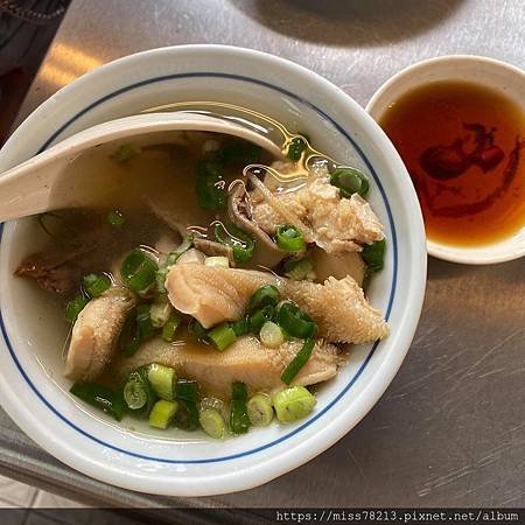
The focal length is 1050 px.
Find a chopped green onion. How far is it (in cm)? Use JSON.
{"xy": [100, 398], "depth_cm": 33.1}
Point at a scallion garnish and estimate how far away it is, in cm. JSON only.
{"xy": [239, 408], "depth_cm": 32.5}
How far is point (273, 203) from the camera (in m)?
0.34
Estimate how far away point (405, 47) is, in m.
0.40
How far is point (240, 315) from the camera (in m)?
0.33
